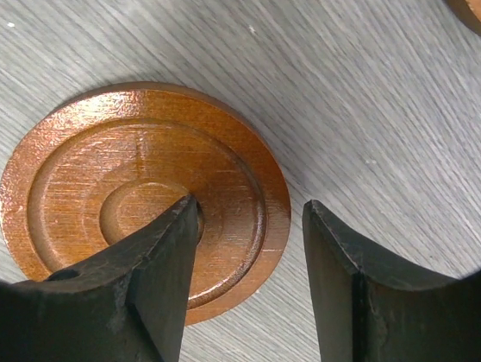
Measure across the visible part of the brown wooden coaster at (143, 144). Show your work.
True span ≈ 10.7 cm
Opposite edges: (12, 155), (288, 234)
Span in the image = √((288 - 12)² + (234 - 155)²) = 287 px
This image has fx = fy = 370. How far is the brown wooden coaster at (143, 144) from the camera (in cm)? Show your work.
Distance = focal length · true span / span in the image = 370 · 10.7 / 287 = 13.8 cm
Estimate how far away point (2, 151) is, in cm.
13.6
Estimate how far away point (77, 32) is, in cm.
12.2
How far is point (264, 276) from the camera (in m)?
0.160
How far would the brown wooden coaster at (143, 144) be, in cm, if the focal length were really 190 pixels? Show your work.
Distance = focal length · true span / span in the image = 190 · 10.7 / 287 = 7.1 cm
